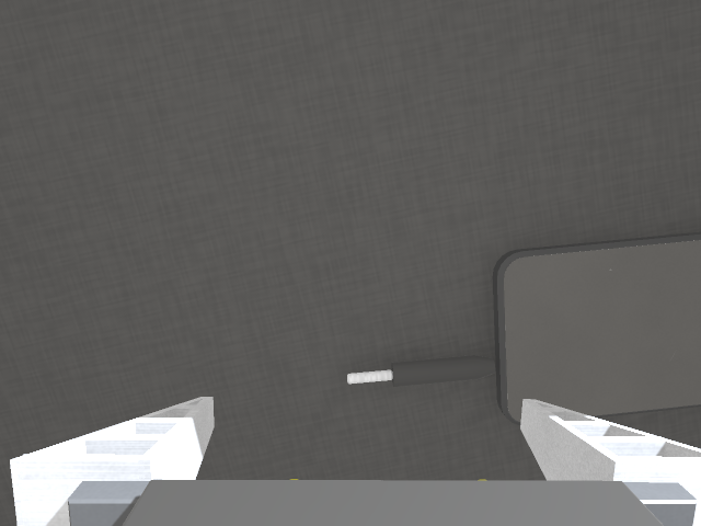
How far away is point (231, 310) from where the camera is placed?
0.609ft

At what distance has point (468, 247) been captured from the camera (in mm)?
186

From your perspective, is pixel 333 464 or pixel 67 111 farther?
pixel 333 464

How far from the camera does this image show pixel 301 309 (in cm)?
18.7

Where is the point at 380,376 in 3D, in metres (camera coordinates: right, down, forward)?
(0.012, 0.044, 0.186)

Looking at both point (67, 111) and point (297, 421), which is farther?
point (297, 421)

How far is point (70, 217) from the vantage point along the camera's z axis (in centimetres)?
17.6

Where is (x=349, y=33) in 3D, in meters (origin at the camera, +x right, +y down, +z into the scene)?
(0.000, -0.082, 0.170)

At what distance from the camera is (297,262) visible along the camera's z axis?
18.4 centimetres

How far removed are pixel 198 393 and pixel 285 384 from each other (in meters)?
0.035

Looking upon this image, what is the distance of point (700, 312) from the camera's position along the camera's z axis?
18.7 centimetres

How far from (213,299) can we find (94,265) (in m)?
0.046

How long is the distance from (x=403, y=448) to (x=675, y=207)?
146mm

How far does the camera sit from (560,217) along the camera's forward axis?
0.610 ft

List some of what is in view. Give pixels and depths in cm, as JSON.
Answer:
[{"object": "phone", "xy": [600, 326], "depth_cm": 18.6}]

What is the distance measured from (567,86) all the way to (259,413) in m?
0.175

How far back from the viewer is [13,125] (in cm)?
17.0
